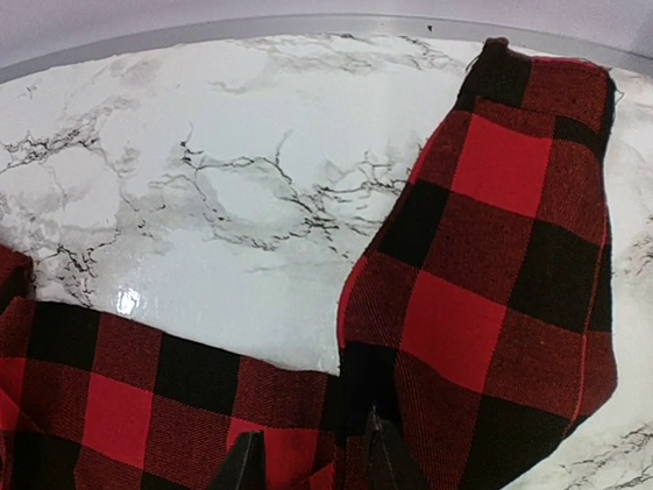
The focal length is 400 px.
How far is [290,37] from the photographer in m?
0.20

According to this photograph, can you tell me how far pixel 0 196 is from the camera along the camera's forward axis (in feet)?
0.68

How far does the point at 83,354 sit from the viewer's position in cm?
16.7

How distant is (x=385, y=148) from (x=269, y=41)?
0.09 m

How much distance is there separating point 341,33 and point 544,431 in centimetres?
21.3

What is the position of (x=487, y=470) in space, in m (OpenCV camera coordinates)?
(0.059, 0.080, 0.121)

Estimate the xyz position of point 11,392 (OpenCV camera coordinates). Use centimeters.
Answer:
(-14.9, 7.1, 14.0)

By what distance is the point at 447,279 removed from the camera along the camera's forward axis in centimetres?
14.4

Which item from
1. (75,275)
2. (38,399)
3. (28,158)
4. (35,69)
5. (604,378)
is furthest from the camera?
(35,69)

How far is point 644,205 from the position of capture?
153mm

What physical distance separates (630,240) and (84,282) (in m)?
0.27

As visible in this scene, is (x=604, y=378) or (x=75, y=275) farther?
(x=75, y=275)

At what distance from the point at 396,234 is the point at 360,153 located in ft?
0.15

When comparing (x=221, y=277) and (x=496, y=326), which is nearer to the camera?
(x=496, y=326)

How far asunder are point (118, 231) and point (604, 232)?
0.23m

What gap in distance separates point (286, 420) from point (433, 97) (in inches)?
6.26

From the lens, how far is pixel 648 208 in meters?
0.15

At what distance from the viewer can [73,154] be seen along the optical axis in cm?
20.4

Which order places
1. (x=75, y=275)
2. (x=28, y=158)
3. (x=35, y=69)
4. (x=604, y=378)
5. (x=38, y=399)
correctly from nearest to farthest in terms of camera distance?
(x=604, y=378) < (x=38, y=399) < (x=75, y=275) < (x=28, y=158) < (x=35, y=69)

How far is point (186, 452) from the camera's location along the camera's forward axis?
150mm

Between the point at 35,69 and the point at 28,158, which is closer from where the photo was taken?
the point at 28,158

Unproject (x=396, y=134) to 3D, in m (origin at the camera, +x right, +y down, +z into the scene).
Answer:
(0.032, -0.051, 0.178)

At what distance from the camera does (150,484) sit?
14.8cm
